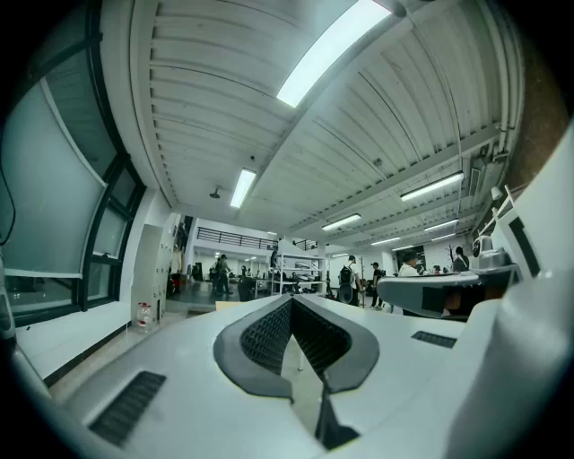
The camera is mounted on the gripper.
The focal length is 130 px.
the surface at (x=275, y=108) depth value	1.15 m
the surface at (x=195, y=184) vs the surface at (x=178, y=151) nearer camera	the surface at (x=178, y=151)
the surface at (x=315, y=280) to the surface at (x=195, y=184) straight line	4.37 m
Euclidean the surface at (x=175, y=273)–the surface at (x=178, y=151)	3.59 m
closer to viewer the surface at (x=362, y=169) vs the surface at (x=315, y=280)	the surface at (x=362, y=169)
the surface at (x=175, y=273) z-depth	3.31 m
